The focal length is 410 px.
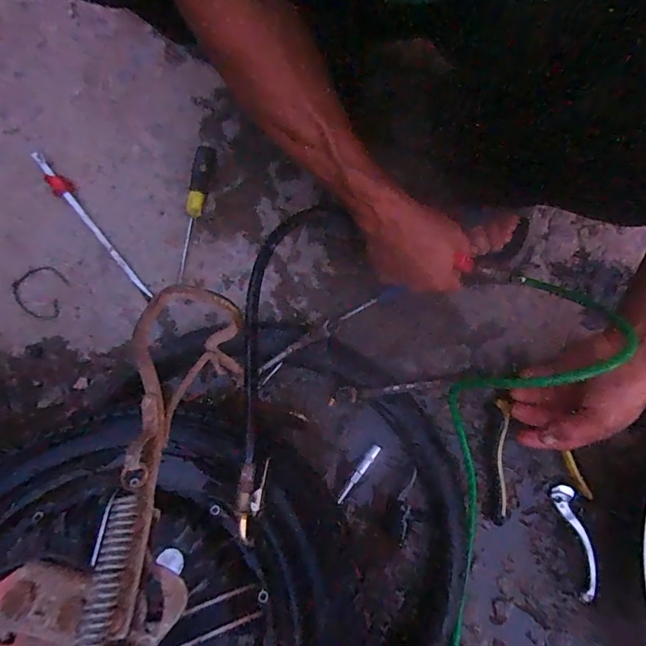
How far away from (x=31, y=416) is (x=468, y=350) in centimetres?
53.8

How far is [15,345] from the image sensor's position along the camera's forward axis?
552 mm

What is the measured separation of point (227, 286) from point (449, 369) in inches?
11.82

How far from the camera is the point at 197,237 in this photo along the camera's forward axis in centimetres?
55.3

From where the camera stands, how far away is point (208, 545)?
313 millimetres

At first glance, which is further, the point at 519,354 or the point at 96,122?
the point at 96,122

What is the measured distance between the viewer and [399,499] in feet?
1.581

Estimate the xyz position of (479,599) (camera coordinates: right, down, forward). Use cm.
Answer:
(17.5, 30.4, 47.6)

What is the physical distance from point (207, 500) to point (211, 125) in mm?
487

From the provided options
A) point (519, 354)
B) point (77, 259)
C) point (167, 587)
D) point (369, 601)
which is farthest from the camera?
point (77, 259)

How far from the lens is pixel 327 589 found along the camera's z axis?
0.457m

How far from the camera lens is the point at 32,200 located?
0.587 metres

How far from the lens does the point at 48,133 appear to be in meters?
0.601

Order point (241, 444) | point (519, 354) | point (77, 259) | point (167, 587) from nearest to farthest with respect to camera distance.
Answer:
1. point (167, 587)
2. point (241, 444)
3. point (519, 354)
4. point (77, 259)

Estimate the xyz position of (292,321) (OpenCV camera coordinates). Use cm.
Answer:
(-3.8, -0.5, 53.2)

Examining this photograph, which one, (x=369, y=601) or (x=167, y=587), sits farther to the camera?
(x=369, y=601)

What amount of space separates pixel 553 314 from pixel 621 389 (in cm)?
16.1

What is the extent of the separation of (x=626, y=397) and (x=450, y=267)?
198mm

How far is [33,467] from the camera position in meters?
0.491

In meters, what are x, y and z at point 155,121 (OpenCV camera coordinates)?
(-0.239, -0.293, 0.588)

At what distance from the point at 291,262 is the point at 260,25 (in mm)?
278

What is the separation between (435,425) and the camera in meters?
0.497
